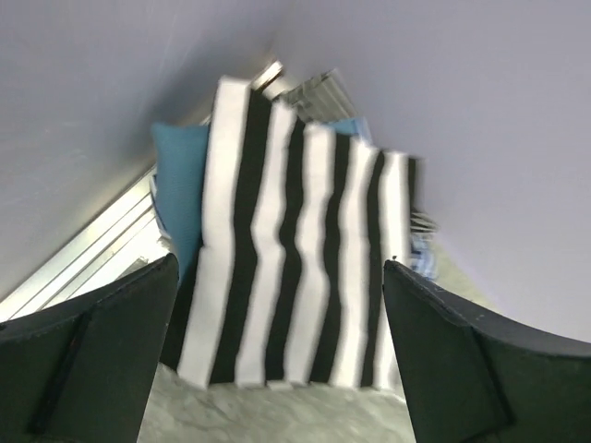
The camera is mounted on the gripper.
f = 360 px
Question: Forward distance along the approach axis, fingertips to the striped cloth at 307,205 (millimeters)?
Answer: Estimated 93mm.

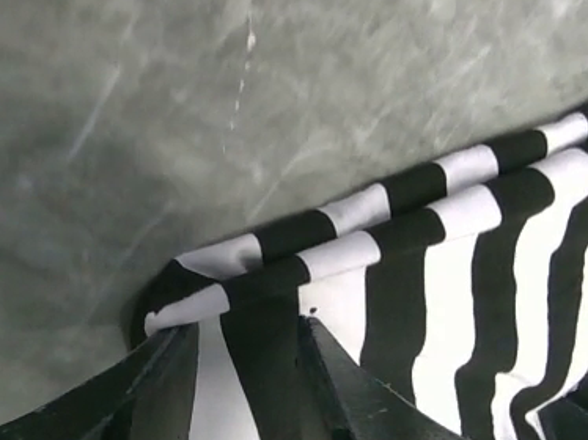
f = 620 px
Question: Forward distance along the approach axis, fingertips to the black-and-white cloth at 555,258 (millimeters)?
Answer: Estimated 54mm.

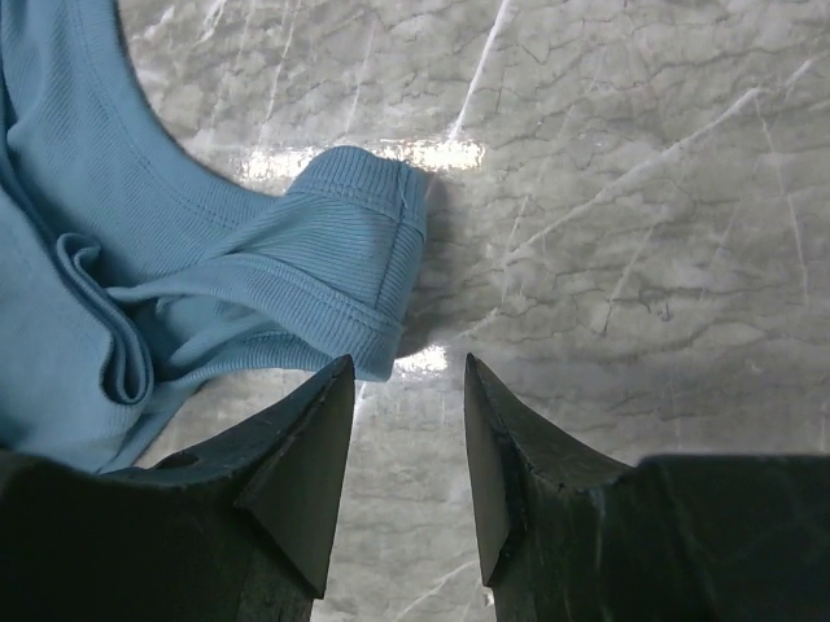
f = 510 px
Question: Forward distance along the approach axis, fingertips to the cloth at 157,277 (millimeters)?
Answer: Estimated 73mm.

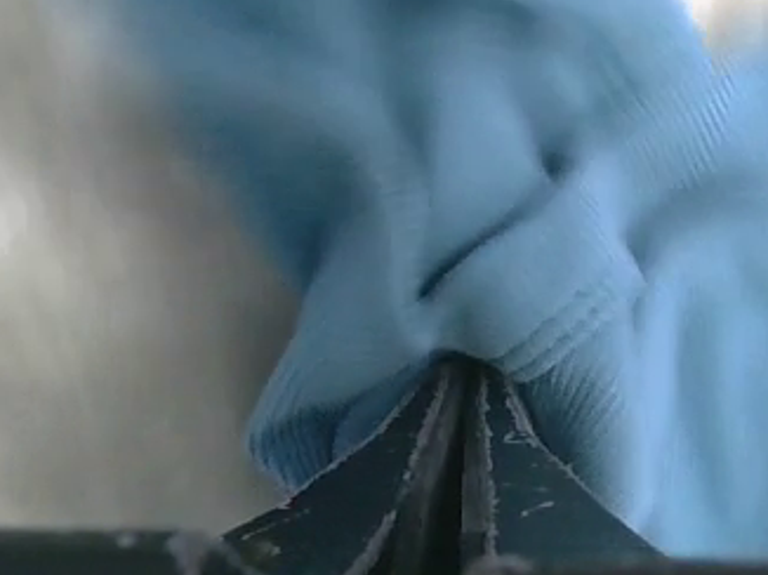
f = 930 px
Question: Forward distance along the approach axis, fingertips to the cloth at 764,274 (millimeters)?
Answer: Estimated 45mm.

